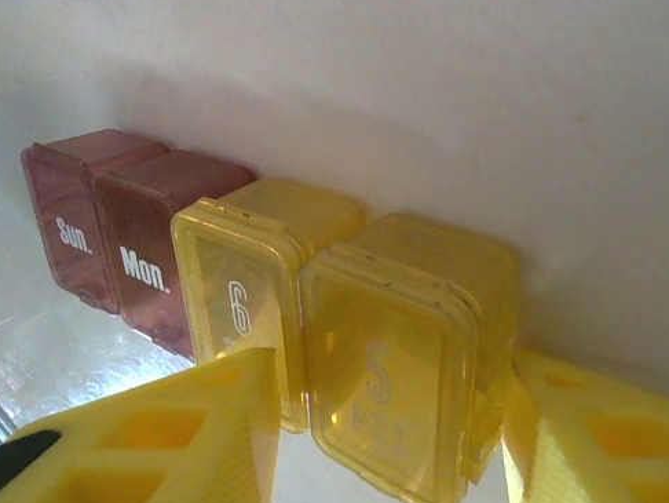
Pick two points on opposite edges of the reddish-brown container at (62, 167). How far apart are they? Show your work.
True span ≈ 4.0 cm
Edges: (55, 279), (101, 130)
Span in the image = √((101 − 55)² + (279 − 130)²) = 156 px
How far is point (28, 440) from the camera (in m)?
0.062
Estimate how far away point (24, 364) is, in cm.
26.7
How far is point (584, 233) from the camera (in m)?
0.078
